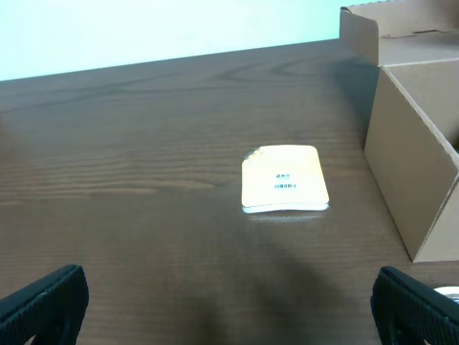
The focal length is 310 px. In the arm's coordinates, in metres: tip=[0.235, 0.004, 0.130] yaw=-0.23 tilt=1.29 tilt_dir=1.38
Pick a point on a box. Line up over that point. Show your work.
Box: pixel (448, 47)
Going straight down, the gripper lands: below the picture
Error right in the picture ≈ 0.210 m
Error up in the picture ≈ 0.256 m
Picture right, in the arm's axes = (cos(yaw), sin(yaw)) = (cos(-0.23), sin(-0.23)) = (0.974, -0.228)
Picture up, in the arm's axes = (-sin(yaw), cos(yaw)) = (0.228, 0.974)
Move = error right × picture right + error up × picture up = 0.210 × (0.974, -0.228) + 0.256 × (0.228, 0.974) = (0.263, 0.201) m
Goal = tip + move = (0.235, 0.004) + (0.263, 0.201) = (0.498, 0.205) m
Length of the move = √(0.263² + 0.201²) = 0.331 m
Lined up already (within 0.02 m)? 0.331 ≥ 0.02, so no
